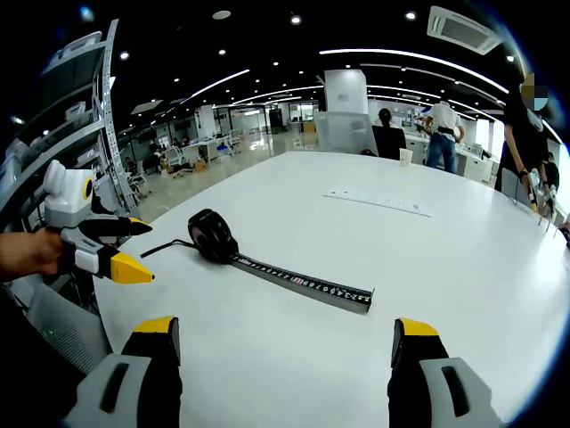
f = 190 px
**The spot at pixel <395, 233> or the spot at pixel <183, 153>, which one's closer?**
spot at pixel <395, 233>

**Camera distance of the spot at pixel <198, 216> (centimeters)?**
29.1

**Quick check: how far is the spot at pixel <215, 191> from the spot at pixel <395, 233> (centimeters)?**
57.6

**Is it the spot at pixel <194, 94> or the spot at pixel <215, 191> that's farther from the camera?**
spot at pixel <194, 94>

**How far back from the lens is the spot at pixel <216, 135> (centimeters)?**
491.2

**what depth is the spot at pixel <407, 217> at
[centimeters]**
36.4

